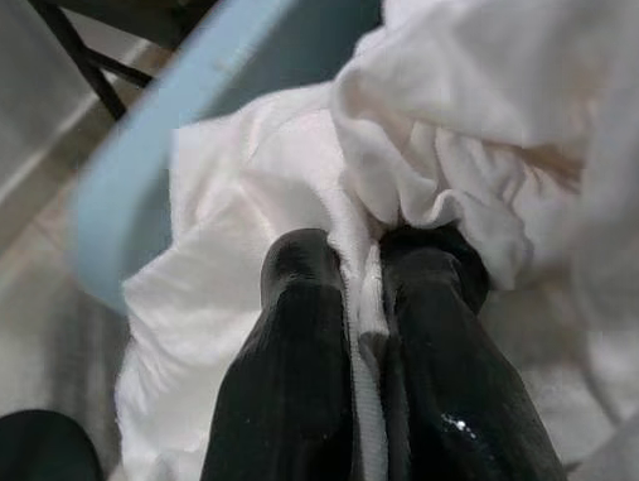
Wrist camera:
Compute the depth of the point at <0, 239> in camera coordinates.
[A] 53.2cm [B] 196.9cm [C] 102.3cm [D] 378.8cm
C

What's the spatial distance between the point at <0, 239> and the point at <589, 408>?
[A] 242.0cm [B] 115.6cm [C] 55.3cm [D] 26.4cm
B

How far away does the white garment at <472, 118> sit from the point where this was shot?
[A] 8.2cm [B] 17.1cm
A

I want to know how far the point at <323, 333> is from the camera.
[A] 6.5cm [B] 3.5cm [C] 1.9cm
A

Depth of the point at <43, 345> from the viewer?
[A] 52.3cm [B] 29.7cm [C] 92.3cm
C

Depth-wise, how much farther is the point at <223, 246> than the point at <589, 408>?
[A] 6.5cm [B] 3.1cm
B

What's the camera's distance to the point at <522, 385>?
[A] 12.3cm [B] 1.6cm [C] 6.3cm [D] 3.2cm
C

